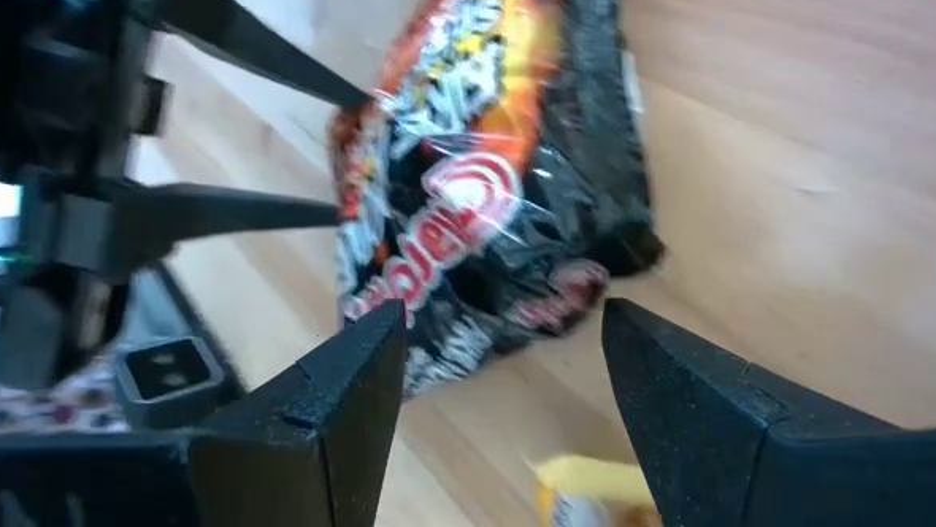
Test item: indicate whether the yellow Maruchan packet seen at (592, 489) is located left or right of the gripper. right
what's the forward distance to the red Maruchan packet seen at (491, 175) from the fingertips along the gripper's axis
Report lengths in m. Leave out the unit. 0.034
Please estimate how far the yellow Maruchan packet seen at (592, 489) lies ahead of the gripper tips along its pointing axis. Report lengths in m. Leave out the unit. 0.009
Tell me the sideways offset of the red Maruchan packet seen at (491, 175) relative to the end effector. Report lengths in m. left: 0.004
